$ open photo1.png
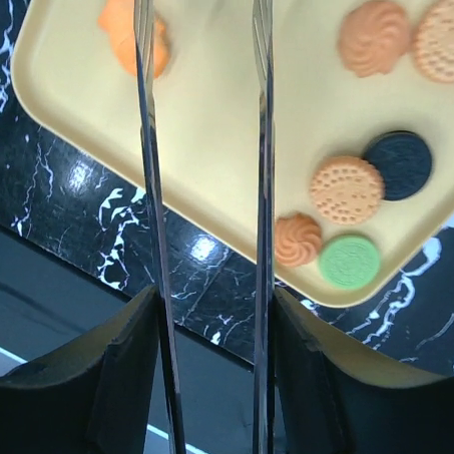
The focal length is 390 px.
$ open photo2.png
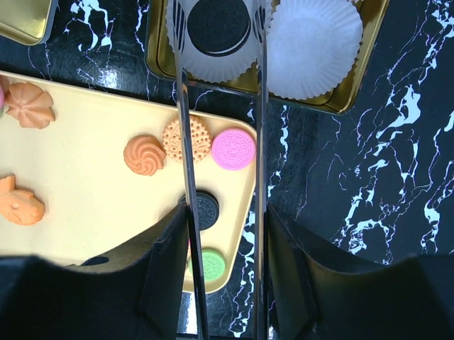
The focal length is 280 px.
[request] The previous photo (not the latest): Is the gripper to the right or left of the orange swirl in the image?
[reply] left
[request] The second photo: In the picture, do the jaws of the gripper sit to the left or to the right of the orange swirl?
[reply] right
